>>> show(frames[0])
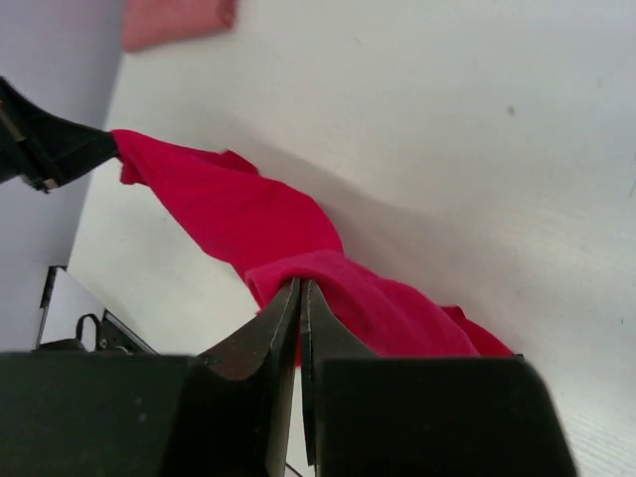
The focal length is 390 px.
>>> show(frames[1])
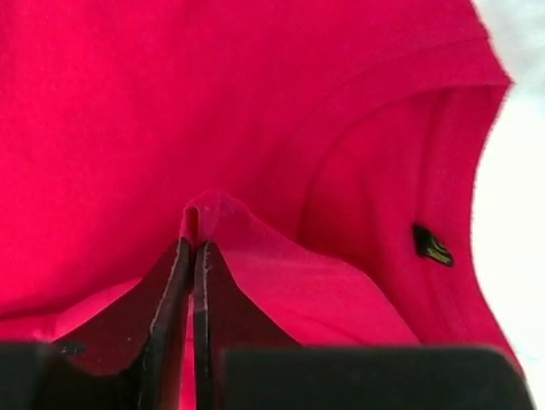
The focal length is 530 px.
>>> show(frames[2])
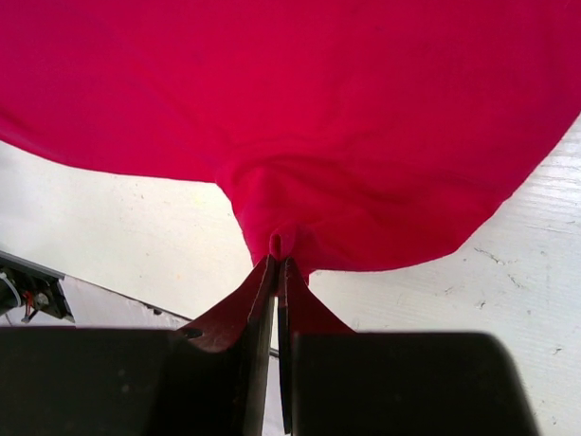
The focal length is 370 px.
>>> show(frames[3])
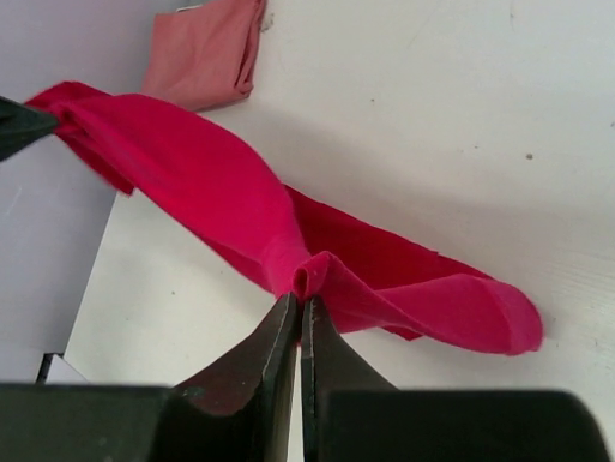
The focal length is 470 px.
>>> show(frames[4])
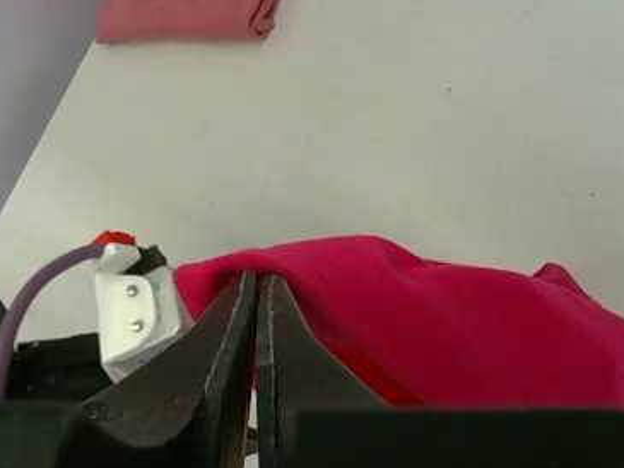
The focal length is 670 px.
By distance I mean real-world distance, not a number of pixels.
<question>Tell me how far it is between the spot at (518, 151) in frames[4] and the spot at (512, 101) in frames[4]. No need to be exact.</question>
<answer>5 centimetres</answer>
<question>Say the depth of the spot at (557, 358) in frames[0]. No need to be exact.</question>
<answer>35 centimetres</answer>
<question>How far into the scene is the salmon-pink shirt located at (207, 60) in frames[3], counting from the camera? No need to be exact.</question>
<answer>76 centimetres</answer>
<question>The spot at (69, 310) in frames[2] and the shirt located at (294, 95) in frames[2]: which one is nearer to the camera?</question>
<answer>The shirt located at (294, 95) in frames[2]</answer>
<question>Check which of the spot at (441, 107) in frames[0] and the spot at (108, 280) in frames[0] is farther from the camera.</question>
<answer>The spot at (108, 280) in frames[0]</answer>
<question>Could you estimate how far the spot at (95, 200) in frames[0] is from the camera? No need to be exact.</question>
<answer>77 centimetres</answer>
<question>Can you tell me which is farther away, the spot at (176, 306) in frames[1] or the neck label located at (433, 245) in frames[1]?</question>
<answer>The neck label located at (433, 245) in frames[1]</answer>
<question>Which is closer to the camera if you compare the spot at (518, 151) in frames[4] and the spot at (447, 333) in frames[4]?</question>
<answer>The spot at (447, 333) in frames[4]</answer>
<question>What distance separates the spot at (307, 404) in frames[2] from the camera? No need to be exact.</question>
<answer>3 centimetres</answer>
